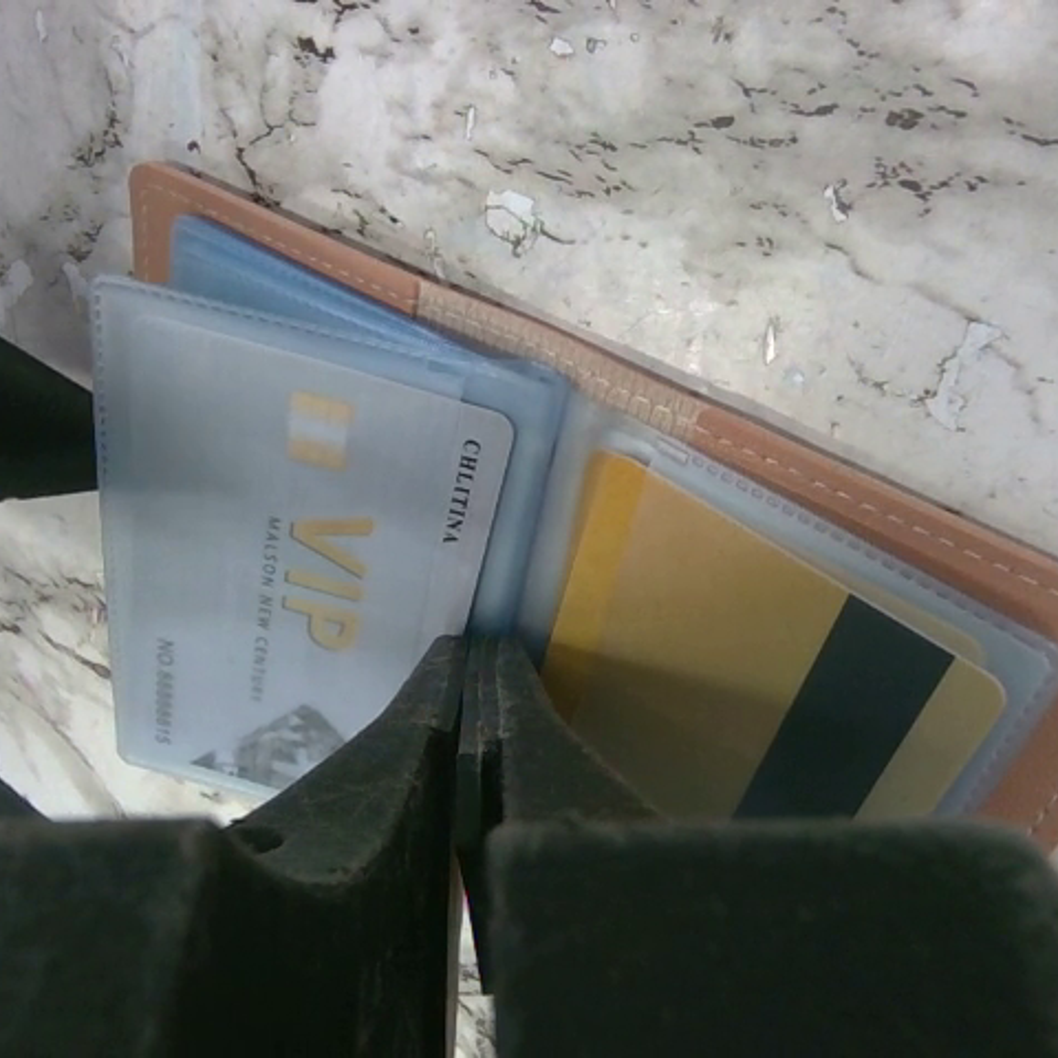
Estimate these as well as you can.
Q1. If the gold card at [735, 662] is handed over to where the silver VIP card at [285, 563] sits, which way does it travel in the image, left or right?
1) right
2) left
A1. 2

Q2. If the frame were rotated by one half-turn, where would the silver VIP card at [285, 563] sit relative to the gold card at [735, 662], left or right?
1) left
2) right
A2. 2

